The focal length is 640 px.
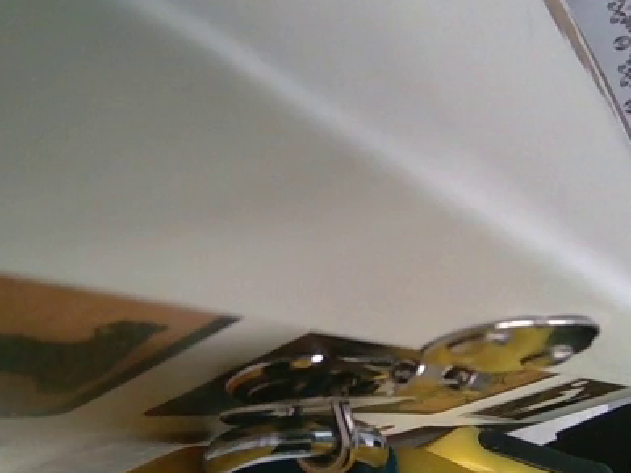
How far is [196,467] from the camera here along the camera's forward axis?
0.084 meters

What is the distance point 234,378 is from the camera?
2.63 inches

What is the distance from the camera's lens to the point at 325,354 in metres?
0.064

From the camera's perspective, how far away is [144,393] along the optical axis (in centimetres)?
6.8

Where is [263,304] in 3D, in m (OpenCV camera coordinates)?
(-0.004, 0.006, 0.053)

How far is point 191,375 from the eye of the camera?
0.064 meters

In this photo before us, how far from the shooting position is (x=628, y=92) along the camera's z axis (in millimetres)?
594

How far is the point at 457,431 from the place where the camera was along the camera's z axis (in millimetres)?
130

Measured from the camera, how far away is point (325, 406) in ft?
0.246

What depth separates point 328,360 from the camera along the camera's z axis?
66 mm

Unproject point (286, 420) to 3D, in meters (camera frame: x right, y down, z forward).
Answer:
(-0.004, 0.022, 0.075)

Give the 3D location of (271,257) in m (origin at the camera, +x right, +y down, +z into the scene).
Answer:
(-0.003, 0.002, 0.048)
